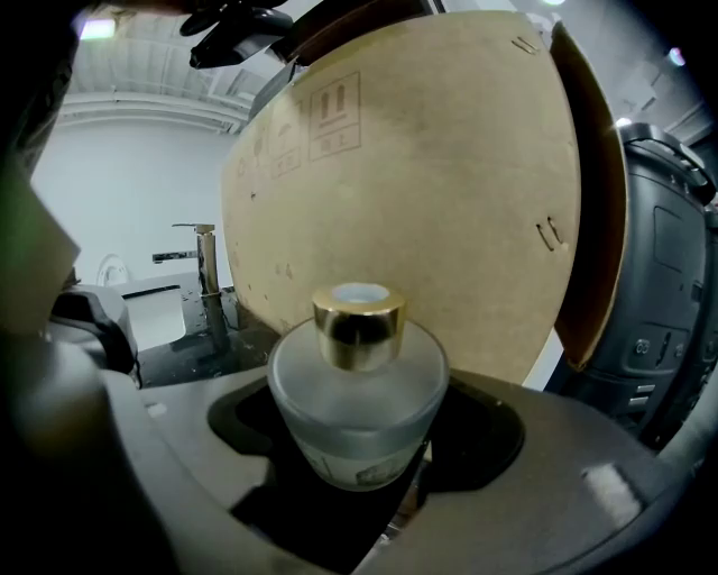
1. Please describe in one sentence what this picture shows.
A frosted container with a shiny gold collar is seen close up in front of a large cardboard box, with a faucet to the left and dark hard-sided cases to the right.
2. Work out whether the spot at <477, 358> or the spot at <215, 285> is the more distant one.
The spot at <215, 285>.
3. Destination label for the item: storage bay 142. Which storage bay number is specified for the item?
Storage bay 142.
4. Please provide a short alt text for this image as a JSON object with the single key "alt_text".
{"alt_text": "Wide-angle view of a frosted container with a gold collar in front of a large cardboard box"}
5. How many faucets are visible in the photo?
There is one faucet visible.
